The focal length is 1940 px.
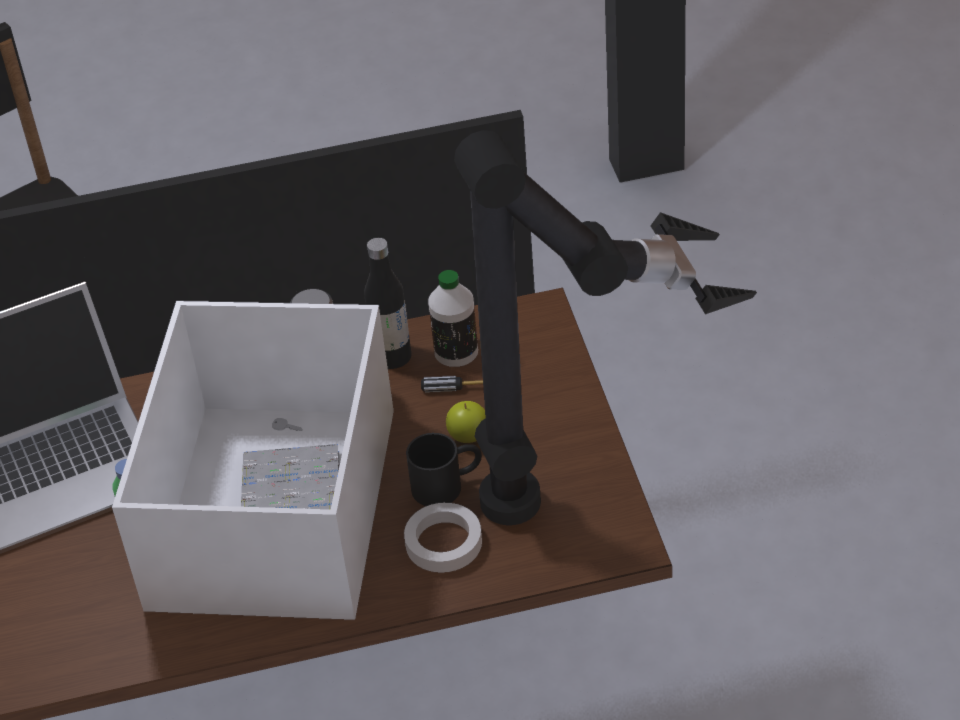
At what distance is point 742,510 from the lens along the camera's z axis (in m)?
3.972

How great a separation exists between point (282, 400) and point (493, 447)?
1.375 feet

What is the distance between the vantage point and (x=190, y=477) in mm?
2889

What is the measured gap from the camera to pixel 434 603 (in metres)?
2.691

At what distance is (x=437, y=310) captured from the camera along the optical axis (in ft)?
9.682

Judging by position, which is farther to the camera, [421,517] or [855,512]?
[855,512]

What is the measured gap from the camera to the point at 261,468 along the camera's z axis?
9.416 ft

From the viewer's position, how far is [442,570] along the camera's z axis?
107.35 inches

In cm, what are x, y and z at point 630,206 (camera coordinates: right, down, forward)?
(36.2, -36.9, 468.1)

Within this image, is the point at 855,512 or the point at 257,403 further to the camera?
the point at 855,512

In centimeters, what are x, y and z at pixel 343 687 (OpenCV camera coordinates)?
(-26.1, 62.7, 372.3)

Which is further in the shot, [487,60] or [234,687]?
[487,60]

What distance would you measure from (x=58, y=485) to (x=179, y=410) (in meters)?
0.220

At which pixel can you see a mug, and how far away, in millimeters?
[437,468], 2763 millimeters

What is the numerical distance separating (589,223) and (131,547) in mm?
755

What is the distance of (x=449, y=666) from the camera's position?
374.1 cm

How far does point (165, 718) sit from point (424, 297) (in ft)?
3.172

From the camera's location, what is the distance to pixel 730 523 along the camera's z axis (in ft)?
12.957
